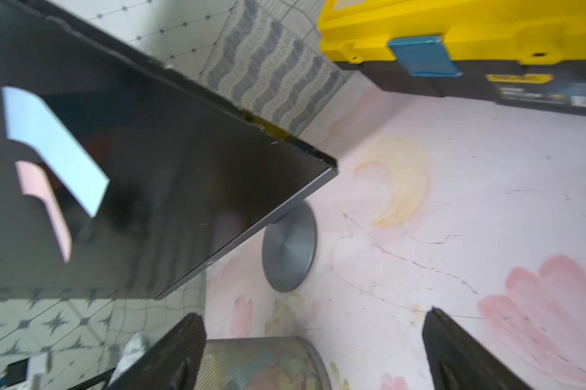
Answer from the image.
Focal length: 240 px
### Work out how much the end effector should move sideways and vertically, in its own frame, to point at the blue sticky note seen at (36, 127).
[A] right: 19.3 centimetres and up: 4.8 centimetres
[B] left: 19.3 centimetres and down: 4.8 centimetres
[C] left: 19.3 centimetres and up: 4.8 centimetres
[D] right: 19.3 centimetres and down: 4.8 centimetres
C

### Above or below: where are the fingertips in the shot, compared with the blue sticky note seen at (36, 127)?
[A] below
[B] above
A

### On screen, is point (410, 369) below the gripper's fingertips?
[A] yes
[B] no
A

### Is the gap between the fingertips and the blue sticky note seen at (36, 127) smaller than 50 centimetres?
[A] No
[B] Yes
B

